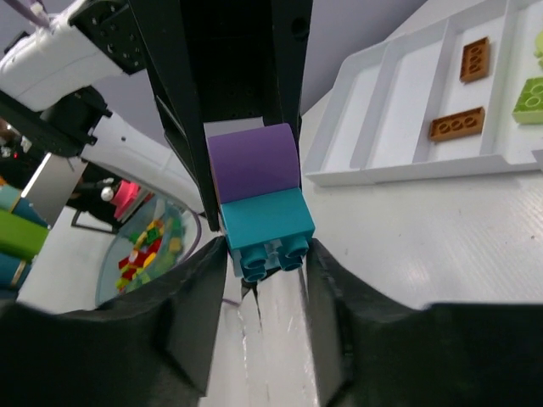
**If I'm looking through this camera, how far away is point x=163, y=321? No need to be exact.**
Seen from the camera, point x=163, y=321 lies at a depth of 7 centimetres.

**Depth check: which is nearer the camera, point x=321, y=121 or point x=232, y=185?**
The nearer to the camera, of point x=321, y=121 and point x=232, y=185, is point x=232, y=185.

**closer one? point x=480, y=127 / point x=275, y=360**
Of point x=480, y=127 and point x=275, y=360, the shallower in depth is point x=480, y=127.

